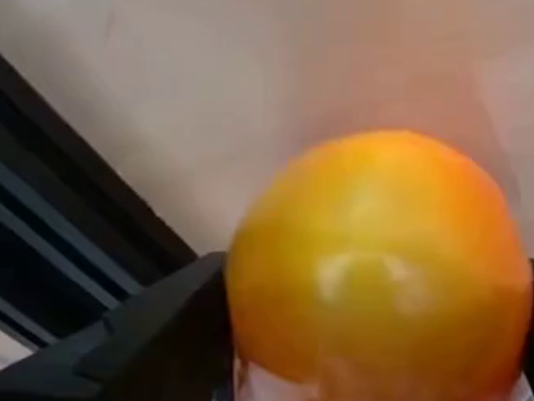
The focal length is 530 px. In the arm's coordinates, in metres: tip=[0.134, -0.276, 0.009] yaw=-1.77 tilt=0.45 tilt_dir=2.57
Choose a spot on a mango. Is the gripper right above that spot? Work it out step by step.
Mango: at (375, 265)
Going straight down, the gripper lands at: (378, 279)
Offset right in the picture ≈ -0.001 m
Offset up in the picture ≈ 0.024 m
Picture right, in the arm's axes = (cos(yaw), sin(yaw)) = (cos(-1.77), sin(-1.77)) = (-0.198, -0.980)
Picture up, in the arm's axes = (-sin(yaw), cos(yaw)) = (0.980, -0.198)
Move = offset right × picture right + offset up × picture up = -0.001 × (-0.198, -0.980) + 0.024 × (0.980, -0.198) = (0.024, -0.004) m
Target = tip + move = (0.134, -0.276) + (0.024, -0.004) = (0.158, -0.280) m
Length of the move = √(0.024² + (-0.004)²) = 0.024 m
Lined up (within 0.02 m)? 0.024 ≥ 0.02, so no
